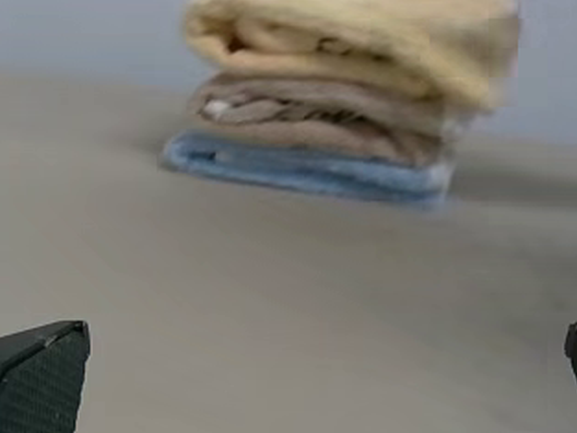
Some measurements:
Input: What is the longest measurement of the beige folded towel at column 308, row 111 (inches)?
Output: About 5.6 inches
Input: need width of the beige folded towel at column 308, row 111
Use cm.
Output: About 3.6 centimeters
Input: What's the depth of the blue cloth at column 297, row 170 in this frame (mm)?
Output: About 410 millimeters
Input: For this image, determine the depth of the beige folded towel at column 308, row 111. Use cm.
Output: About 39.3 centimeters
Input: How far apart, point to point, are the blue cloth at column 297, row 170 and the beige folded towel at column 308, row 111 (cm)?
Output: About 3.4 centimeters
